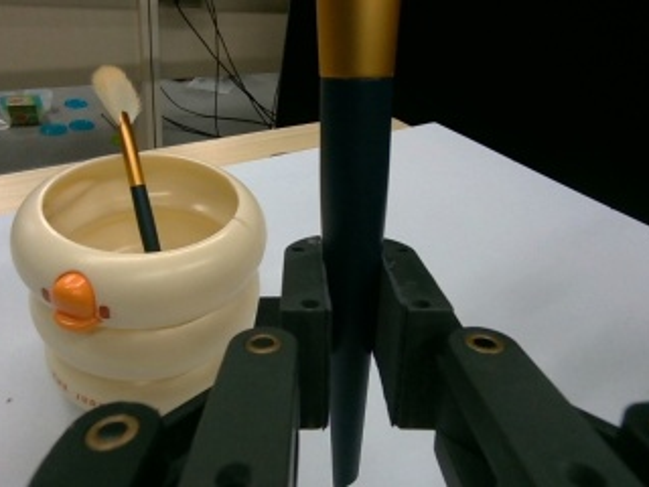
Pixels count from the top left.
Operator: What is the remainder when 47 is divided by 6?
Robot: 5
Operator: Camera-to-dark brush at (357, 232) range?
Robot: 7.6 cm
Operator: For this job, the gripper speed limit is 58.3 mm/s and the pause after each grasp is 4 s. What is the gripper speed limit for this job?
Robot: 58.3 mm/s
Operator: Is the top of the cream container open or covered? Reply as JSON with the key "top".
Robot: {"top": "open"}
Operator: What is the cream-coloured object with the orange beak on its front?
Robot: A round cup or pot
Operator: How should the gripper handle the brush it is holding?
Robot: Grip the handle gently and keep it steady
